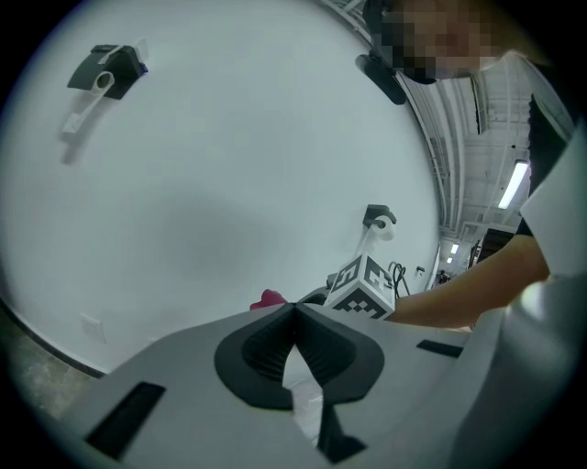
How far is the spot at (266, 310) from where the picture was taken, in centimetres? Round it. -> 9 centimetres
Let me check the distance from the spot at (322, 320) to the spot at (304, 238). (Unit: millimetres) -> 378 millimetres
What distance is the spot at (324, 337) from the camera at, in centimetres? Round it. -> 7 centimetres
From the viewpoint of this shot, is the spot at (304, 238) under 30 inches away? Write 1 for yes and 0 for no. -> 1
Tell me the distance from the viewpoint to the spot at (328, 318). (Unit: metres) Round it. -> 0.08 metres
